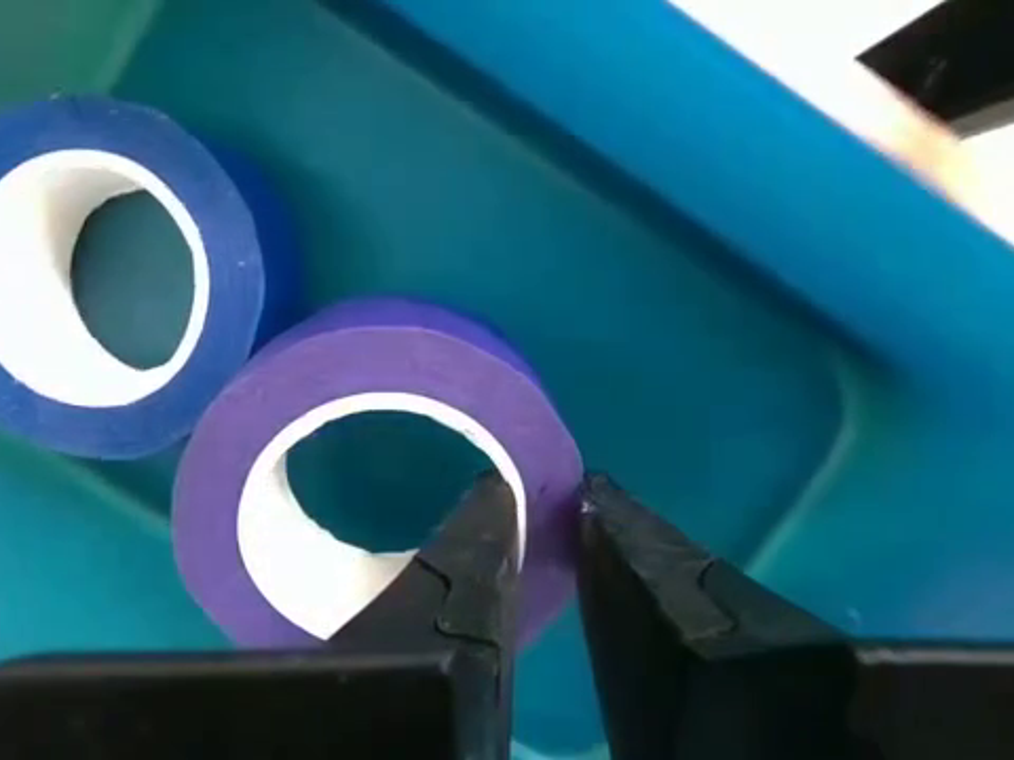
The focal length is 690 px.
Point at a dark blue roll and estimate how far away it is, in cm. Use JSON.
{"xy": [72, 150], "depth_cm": 10.6}
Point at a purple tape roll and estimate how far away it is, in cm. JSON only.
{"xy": [391, 355], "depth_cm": 9.5}
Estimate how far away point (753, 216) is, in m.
0.11
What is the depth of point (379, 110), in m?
0.13
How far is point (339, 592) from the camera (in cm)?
11.2
